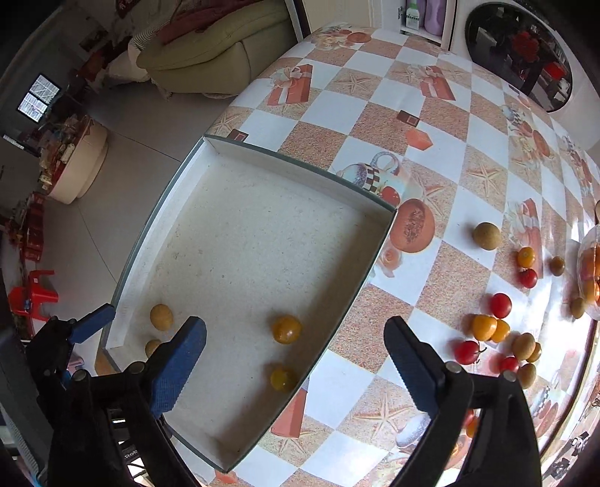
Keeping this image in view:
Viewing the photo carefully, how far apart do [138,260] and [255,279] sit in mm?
141

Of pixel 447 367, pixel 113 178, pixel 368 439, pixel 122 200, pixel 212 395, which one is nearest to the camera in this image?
pixel 447 367

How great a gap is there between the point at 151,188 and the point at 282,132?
1.152 metres

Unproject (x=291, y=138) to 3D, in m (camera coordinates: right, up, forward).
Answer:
(-0.003, 0.132, 0.236)

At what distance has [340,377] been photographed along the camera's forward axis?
0.177 metres

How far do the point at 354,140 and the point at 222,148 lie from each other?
14.4 cm

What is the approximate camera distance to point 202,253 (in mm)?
223

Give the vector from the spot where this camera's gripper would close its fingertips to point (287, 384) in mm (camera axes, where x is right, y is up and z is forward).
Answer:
(-7, -67, 37)

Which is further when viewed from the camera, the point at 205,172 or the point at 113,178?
the point at 113,178

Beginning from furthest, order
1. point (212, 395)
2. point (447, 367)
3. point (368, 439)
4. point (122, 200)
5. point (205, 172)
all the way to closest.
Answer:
point (122, 200), point (205, 172), point (212, 395), point (368, 439), point (447, 367)

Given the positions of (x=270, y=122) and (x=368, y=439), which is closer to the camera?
(x=368, y=439)

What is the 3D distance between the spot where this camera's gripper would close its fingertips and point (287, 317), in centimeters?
5.3

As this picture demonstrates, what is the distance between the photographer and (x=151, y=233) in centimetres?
21.8

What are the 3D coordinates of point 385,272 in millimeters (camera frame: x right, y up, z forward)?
(78, -14, 187)

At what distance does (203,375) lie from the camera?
0.198 meters

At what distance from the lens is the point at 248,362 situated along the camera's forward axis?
19.2cm

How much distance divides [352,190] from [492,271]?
0.159 metres

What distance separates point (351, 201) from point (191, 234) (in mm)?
167

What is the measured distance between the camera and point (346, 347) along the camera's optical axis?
7.16 inches

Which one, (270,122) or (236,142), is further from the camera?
(270,122)

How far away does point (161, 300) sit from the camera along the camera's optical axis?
22.5cm

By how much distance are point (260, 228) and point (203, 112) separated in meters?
1.317

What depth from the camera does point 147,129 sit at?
122.8 cm

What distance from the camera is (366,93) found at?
0.754 feet

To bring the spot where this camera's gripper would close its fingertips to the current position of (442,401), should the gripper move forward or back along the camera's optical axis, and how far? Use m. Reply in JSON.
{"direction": "back", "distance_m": 0.076}

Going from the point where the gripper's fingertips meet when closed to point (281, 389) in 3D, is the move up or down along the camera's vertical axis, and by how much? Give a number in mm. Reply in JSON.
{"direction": "down", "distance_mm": 73}

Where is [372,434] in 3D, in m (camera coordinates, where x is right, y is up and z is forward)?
(0.072, -0.165, 0.156)
